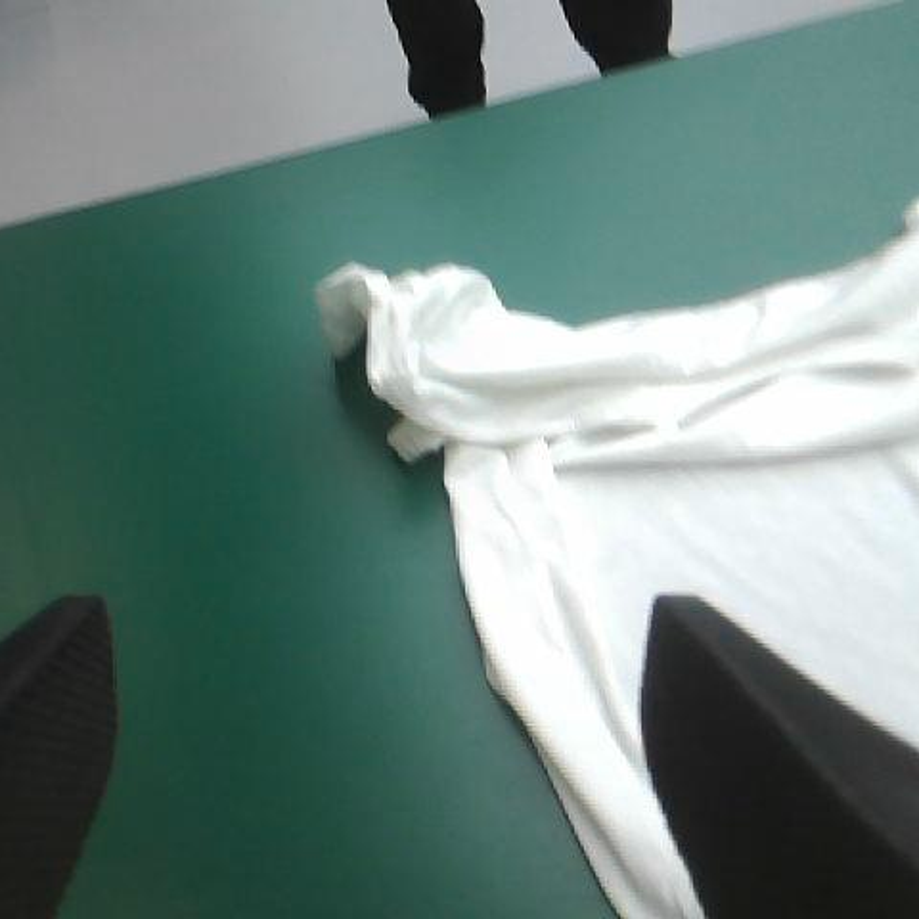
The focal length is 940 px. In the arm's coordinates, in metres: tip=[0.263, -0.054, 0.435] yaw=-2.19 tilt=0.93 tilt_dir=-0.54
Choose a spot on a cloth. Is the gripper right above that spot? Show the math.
Cloth: at (776, 454)
Going straight down, the gripper lands at: (481, 913)
Offset right in the picture ≈ 0.178 m
Offset up in the picture ≈ 0.213 m
Picture right, in the arm's axes = (cos(yaw), sin(yaw)) = (cos(-2.19), sin(-2.19)) = (-0.580, -0.814)
Picture up, in the arm's axes = (-sin(yaw), cos(yaw)) = (0.814, -0.580)
Move = offset right × picture right + offset up × picture up = 0.178 × (-0.580, -0.814) + 0.213 × (0.814, -0.580) = (0.070, -0.268) m
Target = tip + move = (0.263, -0.054) + (0.070, -0.268) = (0.333, -0.322) m
Length of the move = √(0.070² + (-0.268)²) = 0.277 m
Lined up (within 0.02 m)? 0.277 ≥ 0.02, so no
